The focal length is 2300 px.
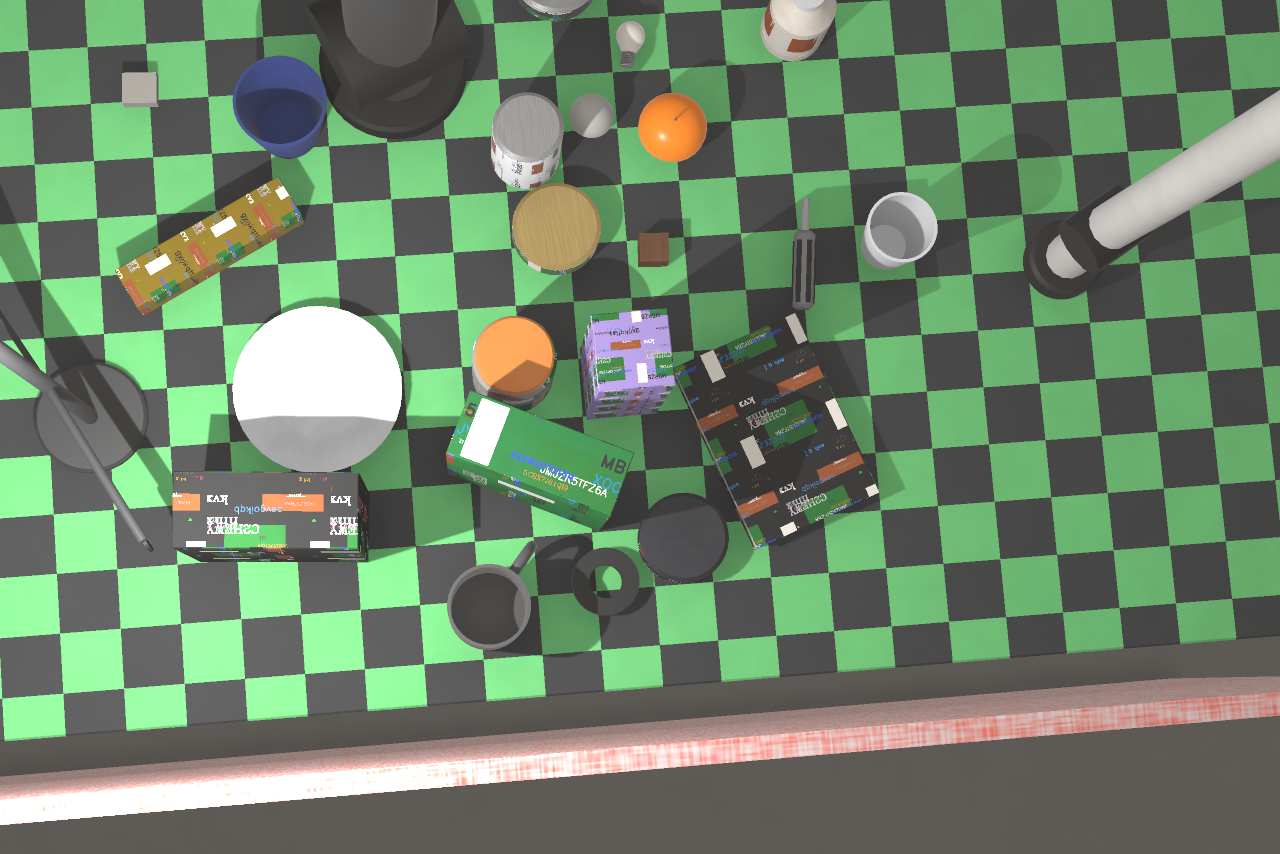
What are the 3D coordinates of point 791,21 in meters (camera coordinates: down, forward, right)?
(-0.383, 2.175, 0.143)

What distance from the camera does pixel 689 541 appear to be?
7.134 ft

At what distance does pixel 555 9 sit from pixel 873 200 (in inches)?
14.23

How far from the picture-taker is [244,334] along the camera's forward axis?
2201mm

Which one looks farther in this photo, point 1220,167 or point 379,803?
point 379,803

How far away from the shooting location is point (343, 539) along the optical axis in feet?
6.479

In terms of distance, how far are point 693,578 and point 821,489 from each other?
5.94 inches

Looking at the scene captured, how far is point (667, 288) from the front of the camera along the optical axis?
2.236 m

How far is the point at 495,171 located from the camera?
223.1 cm

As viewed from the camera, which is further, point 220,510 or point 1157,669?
point 1157,669

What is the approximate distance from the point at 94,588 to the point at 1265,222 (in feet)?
3.917

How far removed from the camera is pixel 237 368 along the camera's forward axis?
2174mm

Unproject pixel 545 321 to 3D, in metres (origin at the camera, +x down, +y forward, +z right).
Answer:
(-0.102, 2.224, -0.091)

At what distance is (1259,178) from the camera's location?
7.522 feet

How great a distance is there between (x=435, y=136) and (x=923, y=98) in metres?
0.482

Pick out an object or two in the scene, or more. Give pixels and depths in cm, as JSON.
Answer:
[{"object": "can", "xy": [683, 538], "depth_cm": 217.4}, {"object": "cup", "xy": [898, 231], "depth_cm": 225.5}]

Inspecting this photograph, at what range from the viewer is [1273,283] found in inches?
89.81

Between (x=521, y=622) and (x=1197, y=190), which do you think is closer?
(x=1197, y=190)
